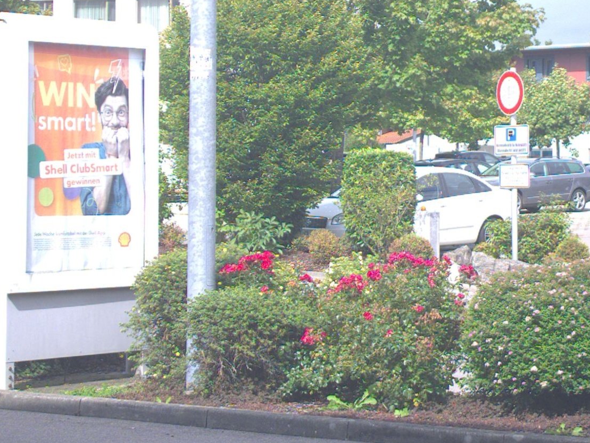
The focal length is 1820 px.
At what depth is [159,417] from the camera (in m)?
11.2

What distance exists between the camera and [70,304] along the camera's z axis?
13.4 m

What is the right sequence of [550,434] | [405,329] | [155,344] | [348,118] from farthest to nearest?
1. [348,118]
2. [155,344]
3. [405,329]
4. [550,434]

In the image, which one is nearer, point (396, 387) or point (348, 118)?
point (396, 387)

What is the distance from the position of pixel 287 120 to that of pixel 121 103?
12642 millimetres

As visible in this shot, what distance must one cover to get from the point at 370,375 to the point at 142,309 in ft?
10.5

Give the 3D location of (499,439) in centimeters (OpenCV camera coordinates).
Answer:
(111, 117, 987)

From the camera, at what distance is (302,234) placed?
27744 millimetres

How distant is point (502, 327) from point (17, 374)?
13.7 ft

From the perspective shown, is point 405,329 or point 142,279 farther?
point 142,279

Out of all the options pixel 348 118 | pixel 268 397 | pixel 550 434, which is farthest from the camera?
pixel 348 118

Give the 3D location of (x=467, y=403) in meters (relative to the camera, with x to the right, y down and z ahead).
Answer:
(1.03, 1.08, 10.84)

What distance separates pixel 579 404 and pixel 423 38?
19222mm

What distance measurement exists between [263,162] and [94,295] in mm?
13217

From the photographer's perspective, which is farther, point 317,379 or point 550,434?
point 317,379

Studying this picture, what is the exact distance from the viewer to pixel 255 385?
11774mm

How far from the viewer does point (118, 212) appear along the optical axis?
13.7m

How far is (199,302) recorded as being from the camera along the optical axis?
12848 mm

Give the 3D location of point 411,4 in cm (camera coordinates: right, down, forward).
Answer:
(196, -362, 3049)

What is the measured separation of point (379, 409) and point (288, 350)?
0.77 metres

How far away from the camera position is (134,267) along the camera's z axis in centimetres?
1377

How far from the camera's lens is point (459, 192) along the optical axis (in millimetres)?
29608

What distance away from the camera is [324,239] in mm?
26309
